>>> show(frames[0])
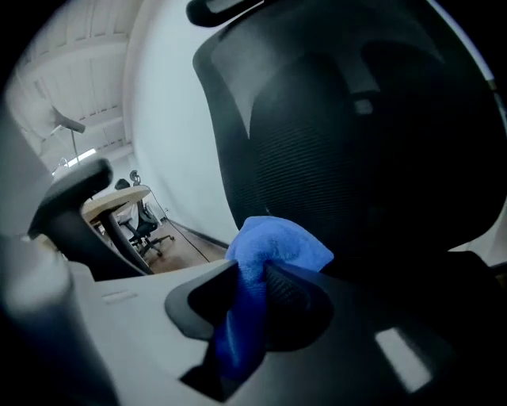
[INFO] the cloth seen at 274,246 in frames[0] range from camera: 4.0 in
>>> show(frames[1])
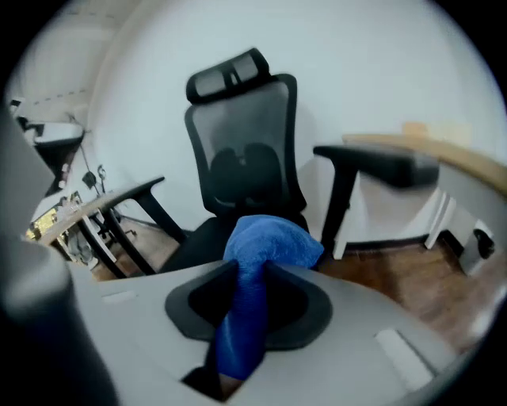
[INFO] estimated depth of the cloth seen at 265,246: 4.0 in
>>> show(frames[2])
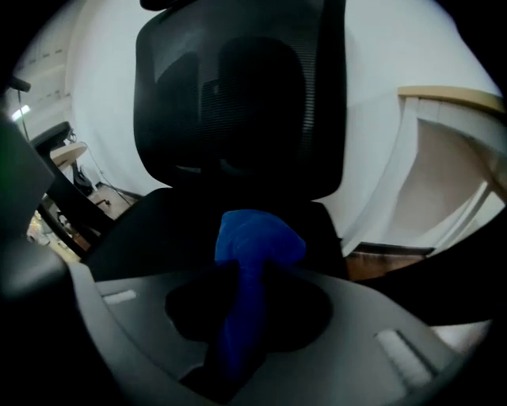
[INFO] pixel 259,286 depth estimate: 3.7 in
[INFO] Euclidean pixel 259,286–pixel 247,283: 0.4 in
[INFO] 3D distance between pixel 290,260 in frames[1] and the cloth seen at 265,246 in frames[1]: 1.3 in
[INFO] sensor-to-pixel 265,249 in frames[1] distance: 4.0 in
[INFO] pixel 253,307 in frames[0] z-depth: 3.3 in
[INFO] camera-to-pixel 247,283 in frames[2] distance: 3.7 in
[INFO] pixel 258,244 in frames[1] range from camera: 4.0 in
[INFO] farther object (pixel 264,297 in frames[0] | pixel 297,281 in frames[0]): Pixel 264,297 in frames[0]
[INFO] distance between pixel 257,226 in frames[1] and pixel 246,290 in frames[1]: 2.4 in
